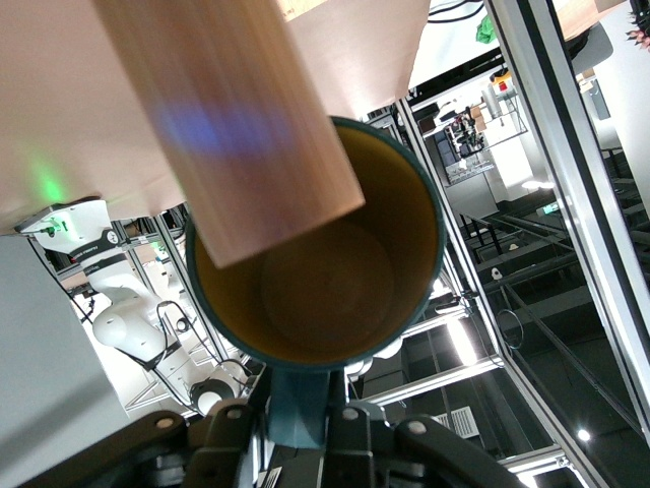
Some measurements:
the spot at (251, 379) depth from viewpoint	1.228 meters
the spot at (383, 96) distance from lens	1.419 meters
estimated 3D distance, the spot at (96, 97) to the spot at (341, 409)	0.629 meters
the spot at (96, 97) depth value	0.572 meters
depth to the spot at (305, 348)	0.153 meters
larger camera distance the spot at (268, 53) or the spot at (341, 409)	the spot at (341, 409)
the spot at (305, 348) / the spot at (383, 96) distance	1.412 meters
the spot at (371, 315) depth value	0.176 meters
